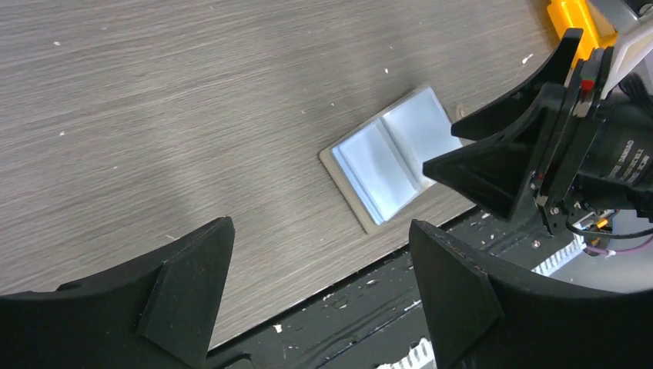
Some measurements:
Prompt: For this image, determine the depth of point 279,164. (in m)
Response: ~0.324 m.

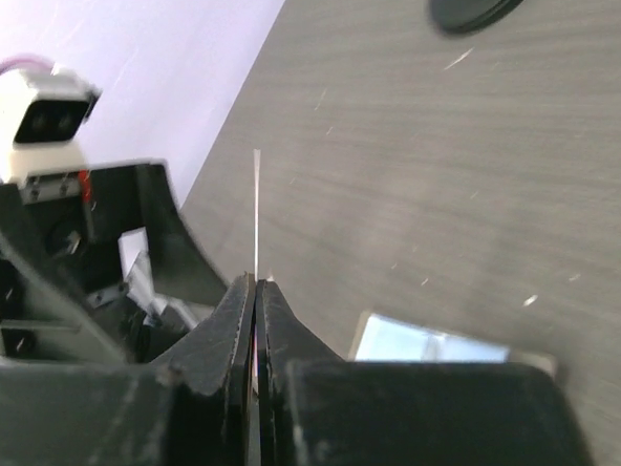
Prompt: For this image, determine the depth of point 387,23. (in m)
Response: ~0.538 m.

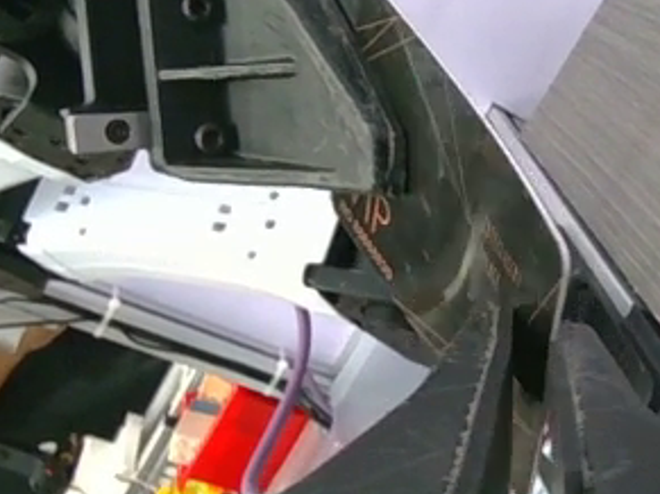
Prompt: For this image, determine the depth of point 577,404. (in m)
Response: ~0.102 m.

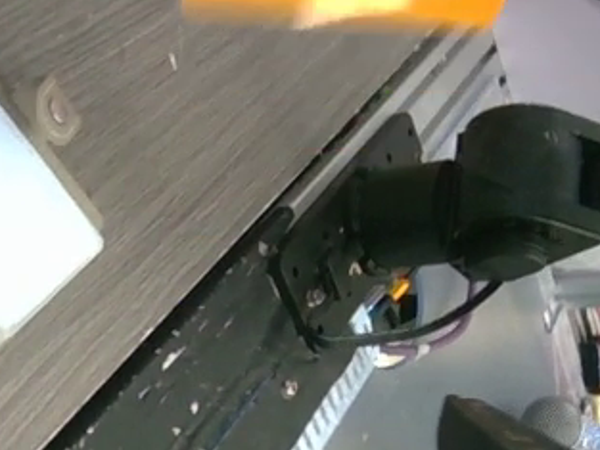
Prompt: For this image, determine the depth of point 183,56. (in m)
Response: ~0.420 m.

